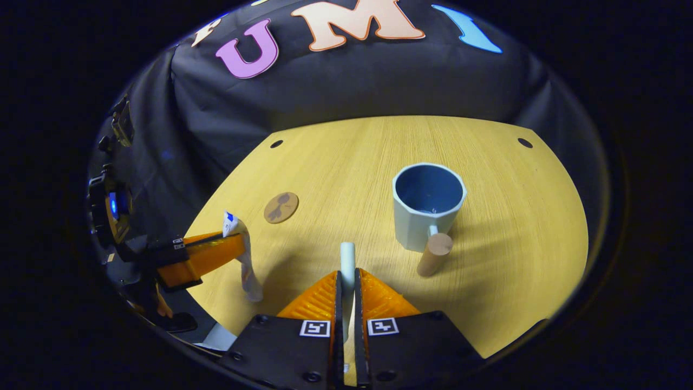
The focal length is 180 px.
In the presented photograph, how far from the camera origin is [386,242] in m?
0.239

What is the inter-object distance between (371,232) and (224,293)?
317 mm

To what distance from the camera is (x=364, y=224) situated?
27.1 centimetres

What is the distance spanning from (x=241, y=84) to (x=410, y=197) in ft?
2.357

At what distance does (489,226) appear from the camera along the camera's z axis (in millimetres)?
197

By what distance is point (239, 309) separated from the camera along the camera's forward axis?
198mm

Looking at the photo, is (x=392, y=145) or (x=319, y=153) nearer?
(x=392, y=145)

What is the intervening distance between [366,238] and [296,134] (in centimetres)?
55.5

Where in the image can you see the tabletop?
(514, 244)

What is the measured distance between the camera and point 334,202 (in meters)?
0.317

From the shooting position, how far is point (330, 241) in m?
0.263

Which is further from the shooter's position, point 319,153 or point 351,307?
point 319,153

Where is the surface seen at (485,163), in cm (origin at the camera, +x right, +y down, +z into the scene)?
(30.4, -8.9, 27.9)

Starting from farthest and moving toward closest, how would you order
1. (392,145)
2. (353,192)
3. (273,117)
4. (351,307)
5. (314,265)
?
(273,117)
(392,145)
(353,192)
(314,265)
(351,307)

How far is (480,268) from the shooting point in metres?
0.163

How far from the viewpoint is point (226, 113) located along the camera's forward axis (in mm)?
503

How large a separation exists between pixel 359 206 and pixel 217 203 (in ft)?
1.540

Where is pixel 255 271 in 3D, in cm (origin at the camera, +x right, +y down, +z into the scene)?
(-16.1, 14.4, 24.9)
